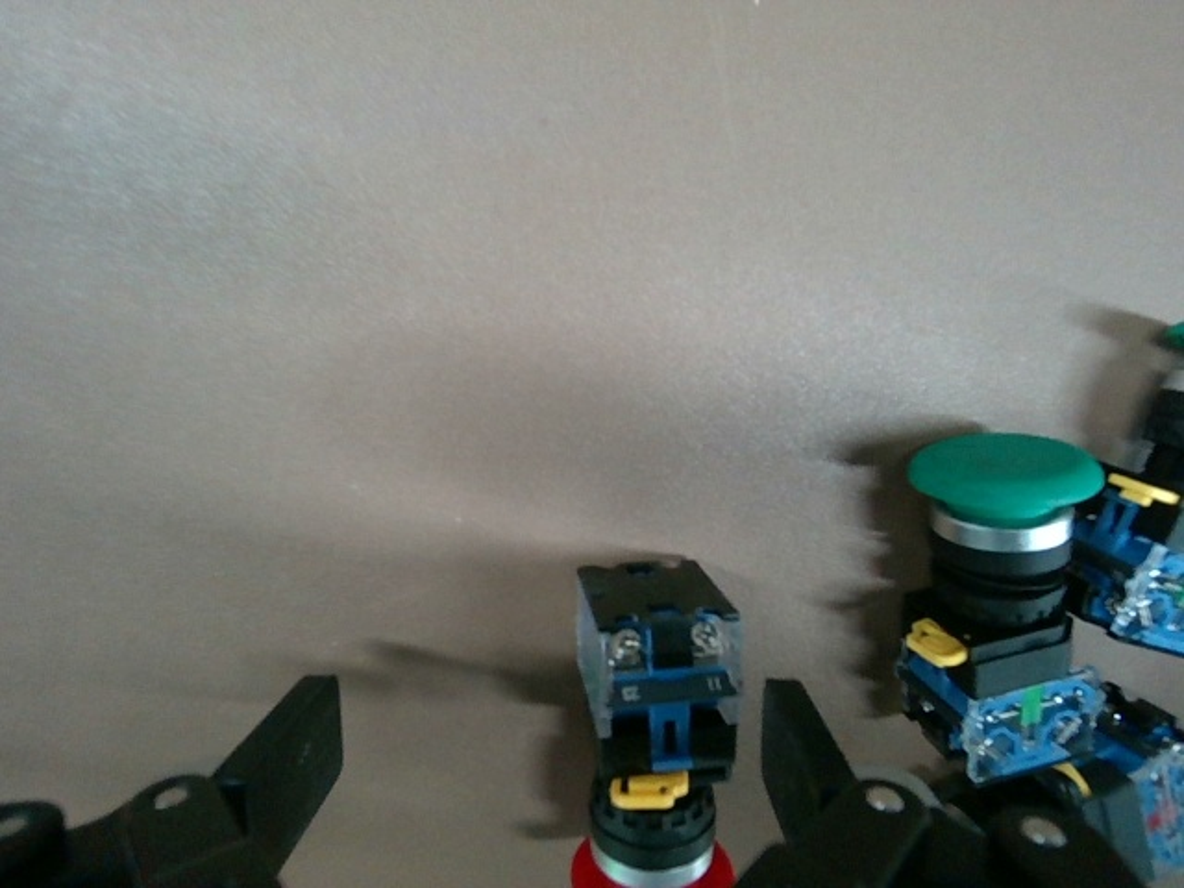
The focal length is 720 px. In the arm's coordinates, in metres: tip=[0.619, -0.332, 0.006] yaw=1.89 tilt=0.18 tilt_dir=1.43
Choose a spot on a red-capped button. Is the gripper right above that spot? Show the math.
Red-capped button: pixel (661, 715)
Spot straight below the gripper: (547, 695)
Gap right in the picture ≈ 0.020 m
Gap up in the picture ≈ 0.011 m, ignoring height (the point only appears below the landing spot because of the viewpoint)
Picture right, in the arm's axes = (cos(yaw), sin(yaw)) = (cos(1.89), sin(1.89)) = (-0.314, 0.949)
Picture up, in the arm's axes = (-sin(yaw), cos(yaw)) = (-0.949, -0.314)
Move = gap right × picture right + gap up × picture up = 0.020 × (-0.314, 0.949) + 0.011 × (-0.949, -0.314) = (-0.017, 0.016) m
New position = tip + move = (0.619, -0.332) + (-0.017, 0.016) = (0.602, -0.316) m
Length of the move = √((-0.017)² + 0.016²) = 0.023 m
Lined up (within 0.02 m)? 0.023 ≥ 0.02, so no
